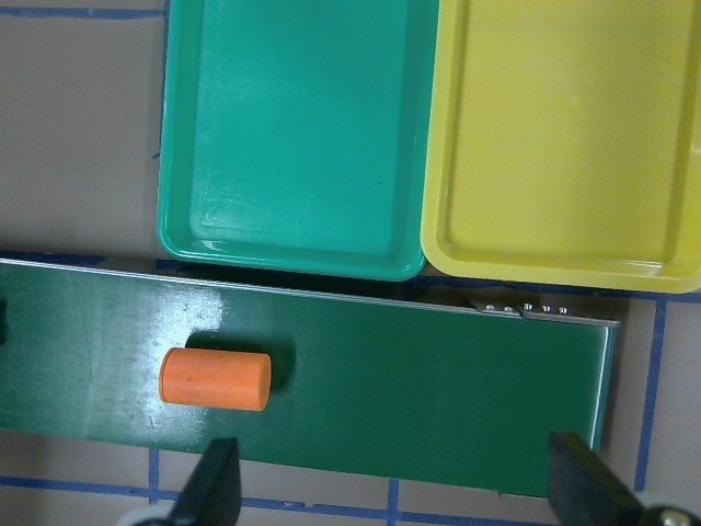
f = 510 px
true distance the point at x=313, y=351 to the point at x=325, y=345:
0.01 meters.
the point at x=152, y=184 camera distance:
0.50 meters.
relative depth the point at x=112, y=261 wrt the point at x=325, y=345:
0.08 meters.
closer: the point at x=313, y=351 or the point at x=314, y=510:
The point at x=313, y=351.
